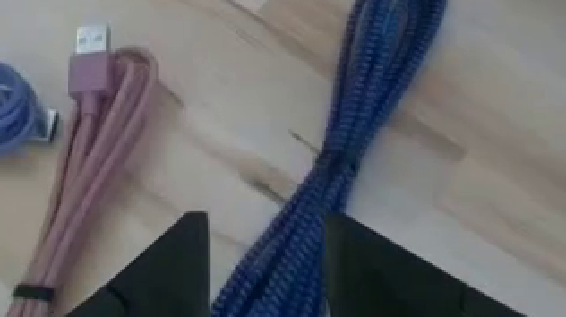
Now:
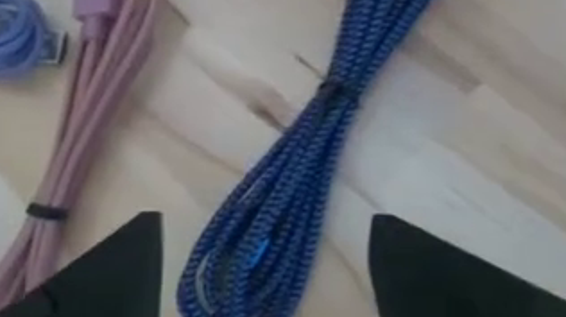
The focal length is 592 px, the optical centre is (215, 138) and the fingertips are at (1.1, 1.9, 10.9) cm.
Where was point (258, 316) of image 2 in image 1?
out of view
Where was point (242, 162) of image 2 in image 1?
[245, 235]
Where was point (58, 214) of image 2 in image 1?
[49, 294]
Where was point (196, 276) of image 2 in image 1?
out of view
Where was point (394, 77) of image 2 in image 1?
[385, 150]
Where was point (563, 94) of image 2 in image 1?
[543, 162]
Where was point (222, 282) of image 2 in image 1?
out of view
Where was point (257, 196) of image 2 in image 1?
[266, 264]
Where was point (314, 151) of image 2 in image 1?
[321, 216]
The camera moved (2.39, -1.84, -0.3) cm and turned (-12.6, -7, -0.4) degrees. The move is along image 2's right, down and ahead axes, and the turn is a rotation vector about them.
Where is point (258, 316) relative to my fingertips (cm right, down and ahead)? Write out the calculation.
Match in image 1: out of view, so can't triangulate
Depth: about 17.7 cm
Right of the camera = (x - centre x) * depth / focal length = (258 - 215) * 17.7 / 592 = 1.3 cm
Down from the camera = (y - centre y) * depth / focal length = (316 - 138) * 17.7 / 592 = 5.3 cm
Offset = (right, down, depth) - fingertips = (1.3, 5.3, 17.7) - (1.1, 1.9, 10.9) = (0.2, 3.4, 6.8) cm
Would the fingertips close on that exact spot? no
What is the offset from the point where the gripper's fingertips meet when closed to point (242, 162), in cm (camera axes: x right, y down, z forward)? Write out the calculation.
Match in image 1: (245, 235)
Lens distortion: small
With the camera's turn undone = (245, 235) rotated by (12.6, 7, 0.4) degrees = (318, 105)
Shift in x = 318 - 242 = 76 px
Pixels from centre = 318 - 215 = 103 px
Depth = (focal length * move right - pixels from centre * move ahead) / shift = (592 * 2.39 - 103 * (-0.3)) / 76 = (1414.88 - (-30.9)) / 76 = 1445.78 / 76 = 19.0 cm
Right of the camera = (x - centre x) * depth / focal length = (242 - 215) * 19.0 / 592 = 0.9 cm
Down from the camera = (y - centre y) * depth / focal length = (162 - 138) * 19.0 / 592 = 0.8 cm
Offset = (right, down, depth) - fingertips = (0.9, 0.8, 19.0) - (1.1, 1.9, 10.9) = (-0.2, -1.1, 8.1) cm
Would the fingertips close on that exact spot? no
